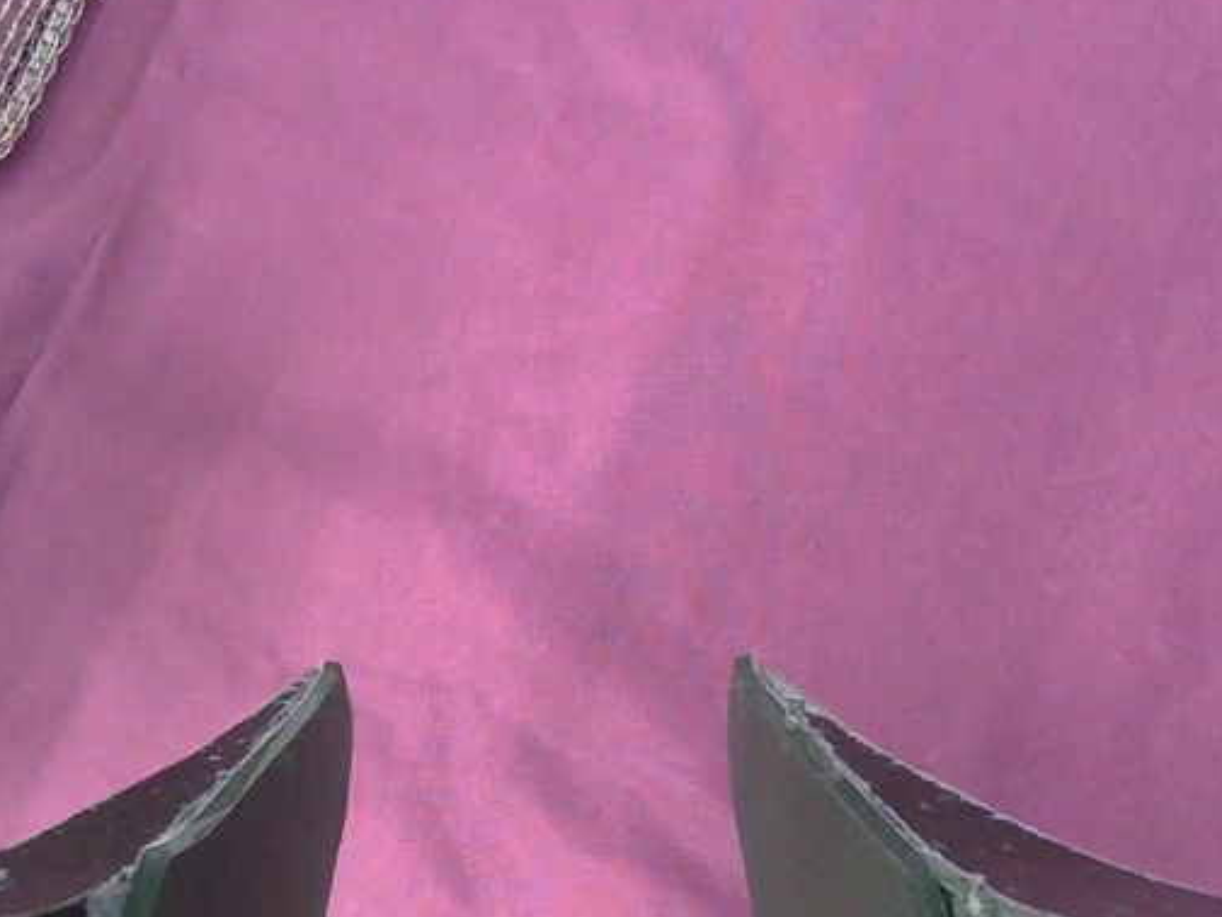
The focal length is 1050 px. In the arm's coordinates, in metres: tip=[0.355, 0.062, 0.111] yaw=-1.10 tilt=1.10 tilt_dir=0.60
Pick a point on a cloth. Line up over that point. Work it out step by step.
Cloth: at (527, 348)
Going straight down, the gripper lands at: (648, 725)
Offset right in the image ≈ -0.029 m
Offset up in the image ≈ 0.095 m
Image right, in the arm's axes = (cos(yaw), sin(yaw)) = (cos(-1.10), sin(-1.10)) = (0.454, -0.891)
Image up, in the arm's axes = (-sin(yaw), cos(yaw)) = (0.891, 0.454)
Move = offset right × image right + offset up × image up = -0.029 × (0.454, -0.891) + 0.095 × (0.891, 0.454) = (0.071, 0.069) m
Target = tip + move = (0.355, 0.062) + (0.071, 0.069) = (0.426, 0.131) m
Distance to move = √(0.071² + 0.069²) = 0.099 m
Lined up already (within 0.02 m)? 0.099 ≥ 0.02, so no
